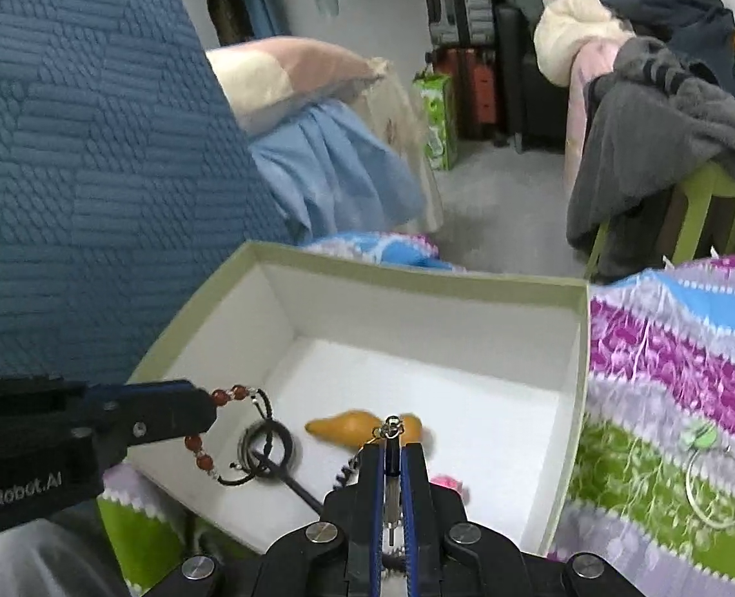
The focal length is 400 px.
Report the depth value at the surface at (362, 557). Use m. 0.069 m.
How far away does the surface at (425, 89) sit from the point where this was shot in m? 1.232 m.
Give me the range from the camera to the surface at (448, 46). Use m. 1.325 m.
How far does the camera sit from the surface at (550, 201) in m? 1.193 m.
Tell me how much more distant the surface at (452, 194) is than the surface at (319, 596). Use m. 1.253 m.
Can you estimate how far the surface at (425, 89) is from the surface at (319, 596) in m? 1.426 m.
